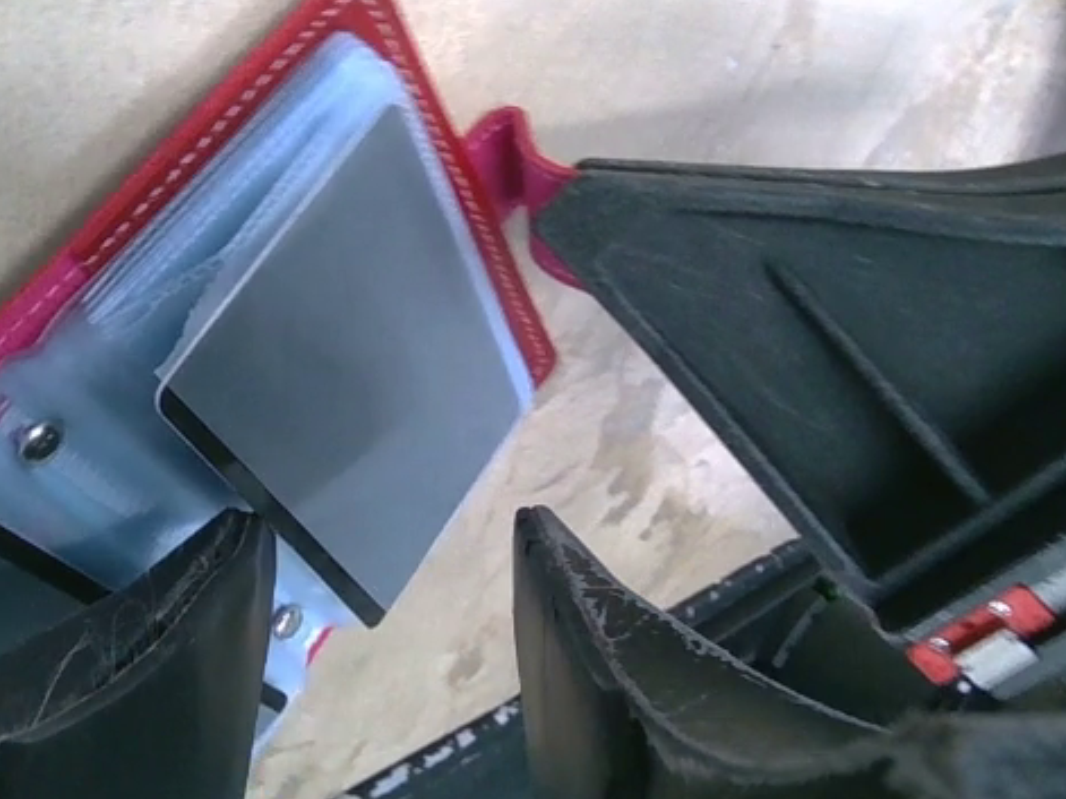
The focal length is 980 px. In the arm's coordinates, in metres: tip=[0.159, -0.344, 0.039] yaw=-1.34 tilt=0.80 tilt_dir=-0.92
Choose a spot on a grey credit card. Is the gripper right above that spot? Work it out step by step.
Grey credit card: at (345, 383)
Going straight down, the gripper lands at: (318, 476)
Error right in the image ≈ 0.007 m
Error up in the image ≈ 0.014 m
Image right, in the arm's axes = (cos(yaw), sin(yaw)) = (cos(-1.34), sin(-1.34)) = (0.229, -0.973)
Image up, in the arm's axes = (-sin(yaw), cos(yaw)) = (0.973, 0.229)
Move = error right × image right + error up × image up = 0.007 × (0.229, -0.973) + 0.014 × (0.973, 0.229) = (0.015, -0.004) m
New position = tip + move = (0.159, -0.344) + (0.015, -0.004) = (0.174, -0.348) m
Length of the move = √(0.015² + (-0.004)²) = 0.016 m
Lined up (within 0.02 m)? 0.016 < 0.02, so yes
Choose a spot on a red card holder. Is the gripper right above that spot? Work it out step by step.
Red card holder: at (351, 3)
Going straight down, the gripper lands at: (318, 476)
Error right in the image ≈ 0.017 m
Error up in the image ≈ 0.071 m
Image right, in the arm's axes = (cos(yaw), sin(yaw)) = (cos(-1.34), sin(-1.34)) = (0.229, -0.973)
Image up, in the arm's axes = (-sin(yaw), cos(yaw)) = (0.973, 0.229)
Move = error right × image right + error up × image up = 0.017 × (0.229, -0.973) + 0.071 × (0.973, 0.229) = (0.073, 0.000) m
New position = tip + move = (0.159, -0.344) + (0.073, 0.000) = (0.232, -0.344) m
Length of the move = √(0.073² + 0.000²) = 0.073 m
Lined up (within 0.02 m)? 0.073 ≥ 0.02, so no
